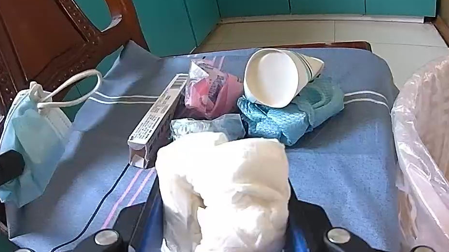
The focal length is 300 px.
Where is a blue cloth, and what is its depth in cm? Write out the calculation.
Position in the image: (320, 99)
Edge pixels: (247, 125), (343, 102)
Apparent span = sqrt((343 - 247)**2 + (125 - 102)**2) = 99 px
Physical span ~ 10.1 cm
Distance = focal length * physical span / apparent span = 300 * 10.1 / 99 = 30.6 cm
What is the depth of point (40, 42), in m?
0.34
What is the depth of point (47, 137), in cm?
17.8
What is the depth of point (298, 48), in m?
0.43
